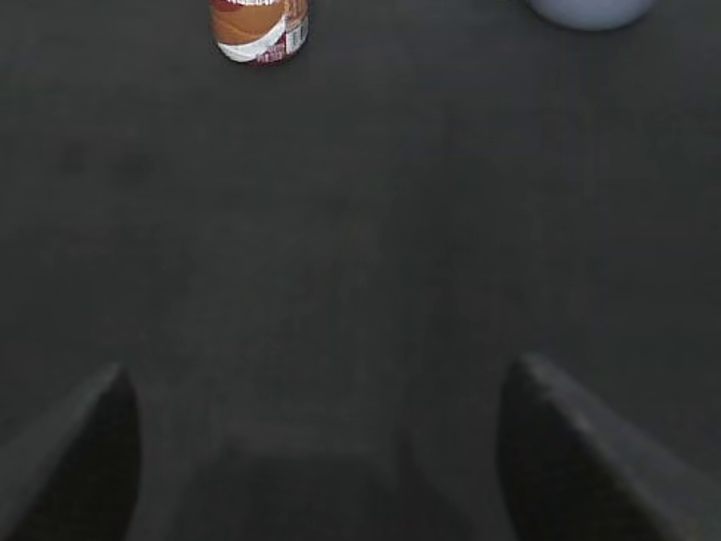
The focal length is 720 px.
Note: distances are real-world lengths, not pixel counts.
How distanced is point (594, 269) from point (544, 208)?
3.8 centimetres

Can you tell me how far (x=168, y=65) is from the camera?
1.322 ft

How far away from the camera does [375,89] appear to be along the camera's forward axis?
1.283 feet

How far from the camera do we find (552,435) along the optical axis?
0.323 ft

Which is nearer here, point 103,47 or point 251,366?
point 251,366

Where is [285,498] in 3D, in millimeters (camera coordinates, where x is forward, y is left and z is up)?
(266, 28, -84)

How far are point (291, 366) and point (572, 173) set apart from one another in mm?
168

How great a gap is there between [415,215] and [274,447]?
0.419 ft

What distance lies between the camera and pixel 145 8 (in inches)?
17.05

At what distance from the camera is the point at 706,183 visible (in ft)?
1.16

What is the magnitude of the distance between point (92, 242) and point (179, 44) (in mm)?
144

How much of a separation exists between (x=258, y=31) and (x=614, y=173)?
0.20 meters

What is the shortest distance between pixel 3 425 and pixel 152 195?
0.12 meters

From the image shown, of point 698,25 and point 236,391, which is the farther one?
point 698,25

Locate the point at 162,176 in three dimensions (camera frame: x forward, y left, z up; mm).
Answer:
(356, 98, 47)

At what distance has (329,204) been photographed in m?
0.34

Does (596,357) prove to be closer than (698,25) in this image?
Yes

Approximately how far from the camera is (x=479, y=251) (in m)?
0.33

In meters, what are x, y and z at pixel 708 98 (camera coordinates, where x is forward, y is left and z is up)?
(0.385, -0.180, 0.089)

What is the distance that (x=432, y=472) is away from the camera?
0.27m

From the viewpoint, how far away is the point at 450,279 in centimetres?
32.1
